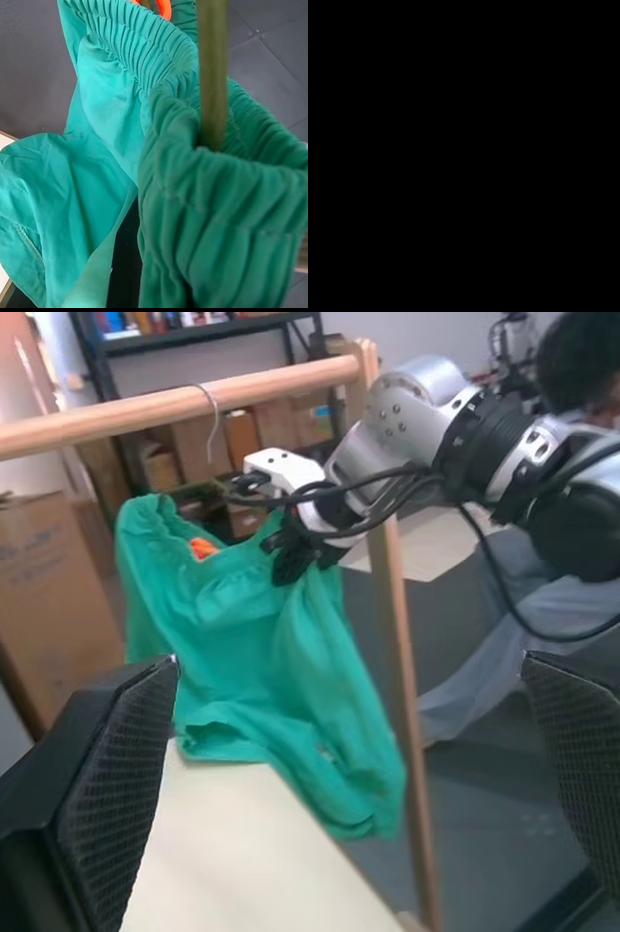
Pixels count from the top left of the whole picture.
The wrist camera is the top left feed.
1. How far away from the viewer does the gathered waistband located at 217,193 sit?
approx. 5.2 centimetres
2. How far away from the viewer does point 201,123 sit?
approx. 6.1 centimetres
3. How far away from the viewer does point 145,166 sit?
approx. 6.2 centimetres
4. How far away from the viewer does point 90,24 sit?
approx. 13.0 centimetres
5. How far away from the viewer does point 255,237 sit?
approx. 5.2 centimetres
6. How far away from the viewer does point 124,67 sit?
approx. 12.7 centimetres
